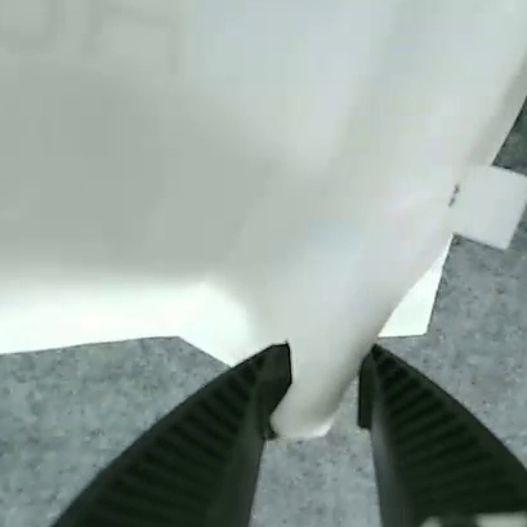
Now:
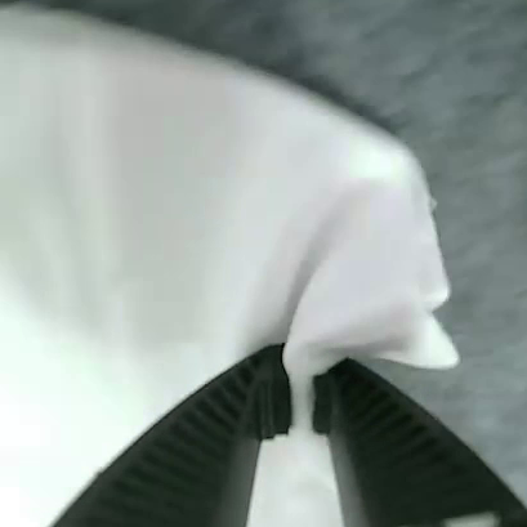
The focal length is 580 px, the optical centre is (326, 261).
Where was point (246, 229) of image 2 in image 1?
out of view
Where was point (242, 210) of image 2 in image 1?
out of view
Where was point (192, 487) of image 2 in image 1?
on the gripper
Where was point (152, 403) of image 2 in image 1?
out of view
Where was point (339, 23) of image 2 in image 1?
out of view
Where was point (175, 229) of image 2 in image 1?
out of view
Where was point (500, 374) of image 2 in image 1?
out of view
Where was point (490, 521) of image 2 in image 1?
on the gripper
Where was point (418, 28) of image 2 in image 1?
out of view
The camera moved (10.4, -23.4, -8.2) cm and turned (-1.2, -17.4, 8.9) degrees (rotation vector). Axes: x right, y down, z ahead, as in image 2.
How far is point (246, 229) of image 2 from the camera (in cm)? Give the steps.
In image 1: out of view, so can't triangulate
Estimated depth ~ 11.6 cm
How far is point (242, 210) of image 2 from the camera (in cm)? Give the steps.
In image 1: out of view, so can't triangulate
Estimated depth ~ 11.4 cm
